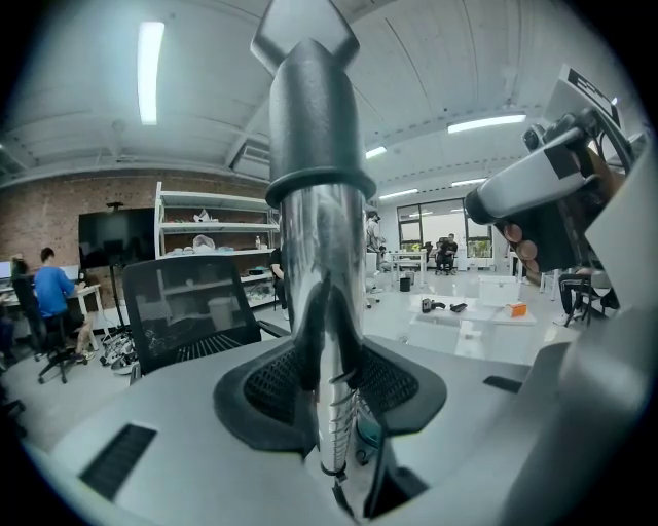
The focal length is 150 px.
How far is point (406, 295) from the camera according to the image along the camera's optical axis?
10.027 ft

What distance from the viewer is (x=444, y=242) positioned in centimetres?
457.1

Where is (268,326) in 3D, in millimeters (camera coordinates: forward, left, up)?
(643, 265, -294)

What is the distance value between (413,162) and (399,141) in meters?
1.372

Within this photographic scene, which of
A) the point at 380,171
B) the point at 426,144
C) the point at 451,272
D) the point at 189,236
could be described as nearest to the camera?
the point at 189,236

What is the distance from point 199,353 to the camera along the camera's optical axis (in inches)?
17.74

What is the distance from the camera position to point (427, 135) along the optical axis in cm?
219.1

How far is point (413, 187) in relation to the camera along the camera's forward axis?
4.543 meters

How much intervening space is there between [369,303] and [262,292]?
200.2cm

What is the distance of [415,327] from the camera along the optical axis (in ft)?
4.218

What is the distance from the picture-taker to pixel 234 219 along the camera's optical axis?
2755mm

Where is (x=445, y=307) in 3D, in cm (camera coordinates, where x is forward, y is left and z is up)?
(114.7, -102.4, -41.4)

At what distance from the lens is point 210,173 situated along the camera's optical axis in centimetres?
236.8

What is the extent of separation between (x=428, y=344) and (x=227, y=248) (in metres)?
2.794

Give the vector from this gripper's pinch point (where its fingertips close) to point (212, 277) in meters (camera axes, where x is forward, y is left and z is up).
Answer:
(0.492, 0.524, -0.025)

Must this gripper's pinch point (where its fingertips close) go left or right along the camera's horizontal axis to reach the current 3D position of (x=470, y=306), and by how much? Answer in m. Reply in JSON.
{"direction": "right", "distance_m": 1.250}

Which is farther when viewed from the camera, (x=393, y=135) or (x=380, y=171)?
(x=380, y=171)

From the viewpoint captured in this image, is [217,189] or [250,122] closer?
[250,122]

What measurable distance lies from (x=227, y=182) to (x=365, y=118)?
280.4 centimetres

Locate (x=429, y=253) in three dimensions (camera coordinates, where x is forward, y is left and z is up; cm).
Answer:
(537.1, -385.6, 27.6)

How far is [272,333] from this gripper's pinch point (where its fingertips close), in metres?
0.604

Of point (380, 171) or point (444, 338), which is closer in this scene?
point (444, 338)

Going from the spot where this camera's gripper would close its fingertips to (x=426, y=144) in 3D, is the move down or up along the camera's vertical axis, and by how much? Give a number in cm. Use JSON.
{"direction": "up", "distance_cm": 247.0}

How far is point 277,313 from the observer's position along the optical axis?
2411 mm

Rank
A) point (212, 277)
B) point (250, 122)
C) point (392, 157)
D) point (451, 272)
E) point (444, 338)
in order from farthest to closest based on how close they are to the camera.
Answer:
point (451, 272) > point (392, 157) > point (250, 122) > point (444, 338) > point (212, 277)

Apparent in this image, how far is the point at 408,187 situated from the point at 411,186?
0.108 metres

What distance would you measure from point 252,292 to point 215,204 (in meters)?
1.718
